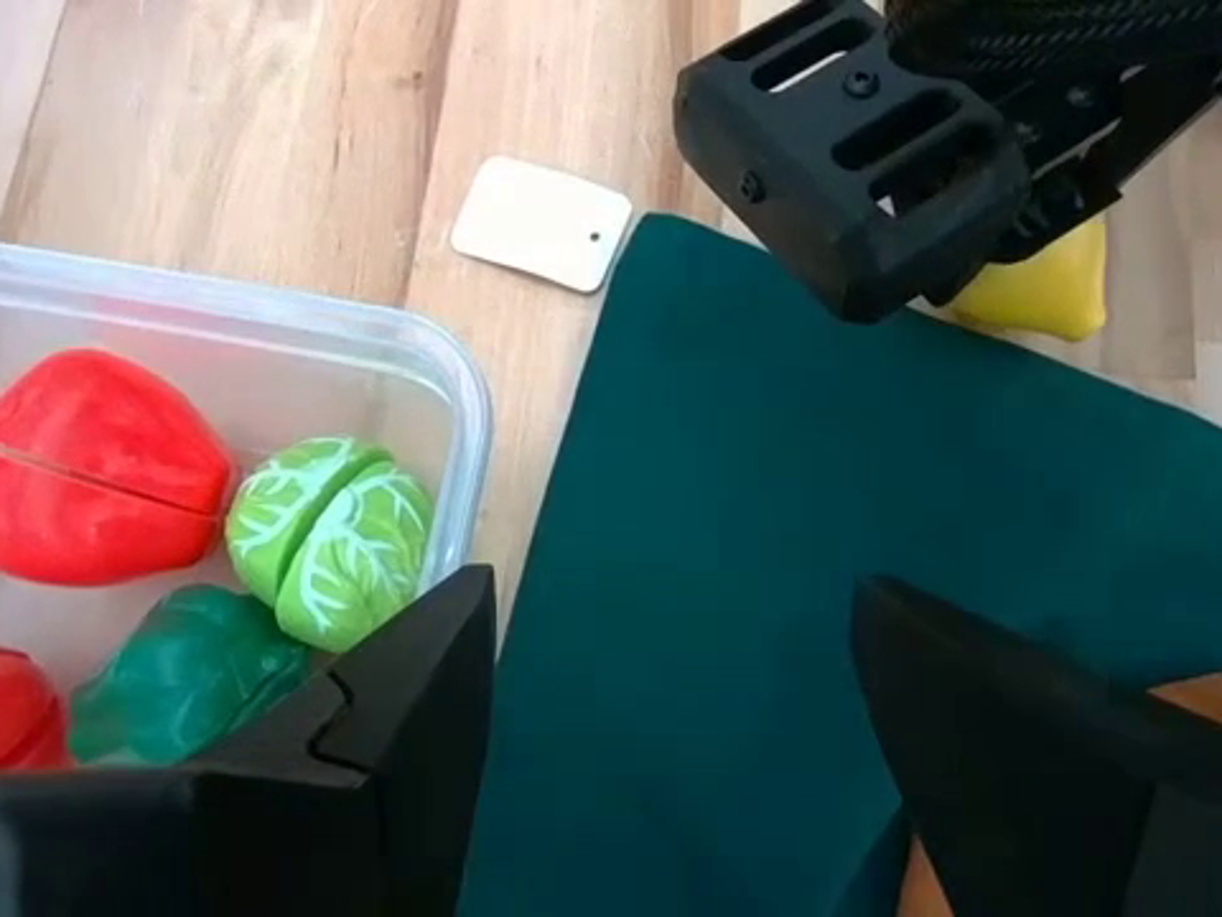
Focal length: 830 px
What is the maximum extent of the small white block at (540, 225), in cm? 5.0
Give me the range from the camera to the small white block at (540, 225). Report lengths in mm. 257
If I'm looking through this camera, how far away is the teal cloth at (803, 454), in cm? 23.2
